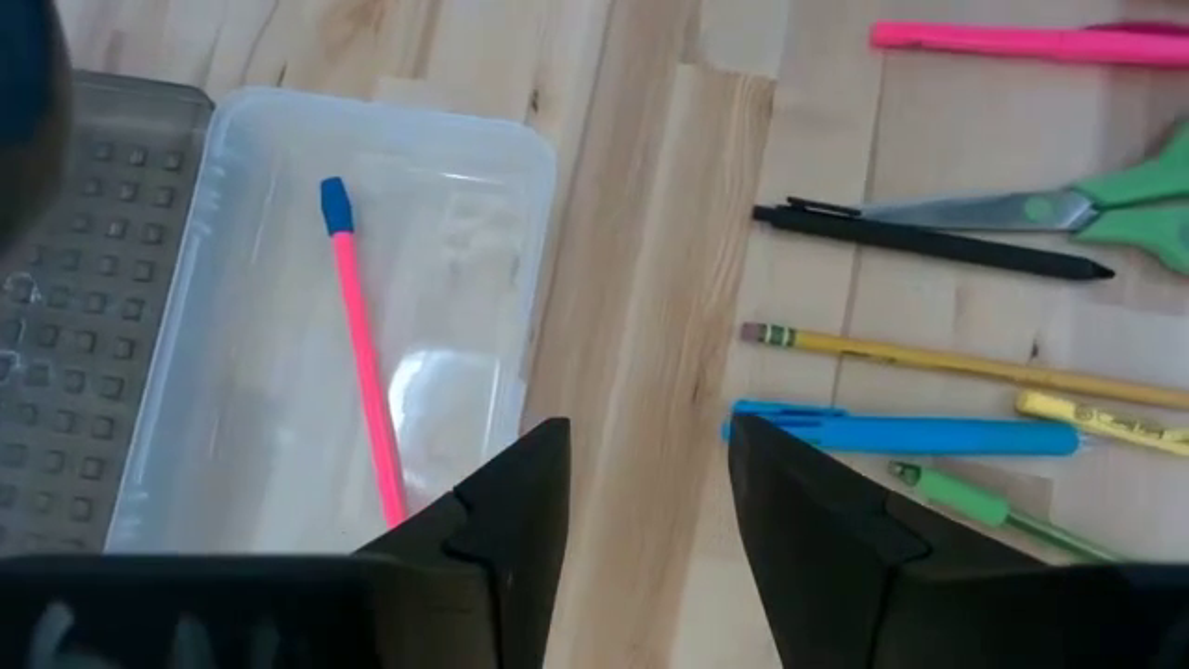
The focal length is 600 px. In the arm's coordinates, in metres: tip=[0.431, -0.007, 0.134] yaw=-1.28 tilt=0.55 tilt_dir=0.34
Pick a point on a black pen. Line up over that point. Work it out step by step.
Black pen: pixel (807, 216)
Going straight down, the gripper lands at: (634, 455)
Gap right in the picture ≈ 0.072 m
Gap up in the picture ≈ 0.097 m
Picture right, in the arm's axes = (cos(yaw), sin(yaw)) = (cos(-1.28), sin(-1.28)) = (0.287, -0.958)
Picture up, in the arm's axes = (-sin(yaw), cos(yaw)) = (0.958, 0.287)
Move = gap right × picture right + gap up × picture up = 0.072 × (0.287, -0.958) + 0.097 × (0.958, 0.287) = (0.114, -0.041) m
New position = tip + move = (0.431, -0.007) + (0.114, -0.041) = (0.545, -0.048) m
Distance to move = √(0.114² + (-0.041)²) = 0.121 m
Lined up before moving (within 0.02 m)? 0.121 ≥ 0.02, so no
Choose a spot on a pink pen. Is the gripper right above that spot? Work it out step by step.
Pink pen: pixel (1111, 45)
Going straight down, the gripper lands at: (634, 455)
Gap right in the picture ≈ 0.199 m
Gap up in the picture ≈ 0.166 m
Picture right, in the arm's axes = (cos(yaw), sin(yaw)) = (cos(-1.28), sin(-1.28)) = (0.287, -0.958)
Picture up, in the arm's axes = (-sin(yaw), cos(yaw)) = (0.958, 0.287)
Move = gap right × picture right + gap up × picture up = 0.199 × (0.287, -0.958) + 0.166 × (0.958, 0.287) = (0.216, -0.143) m
New position = tip + move = (0.431, -0.007) + (0.216, -0.143) = (0.647, -0.150) m
Distance to move = √(0.216² + (-0.143)²) = 0.259 m
Lined up (within 0.02 m)? 0.259 ≥ 0.02, so no
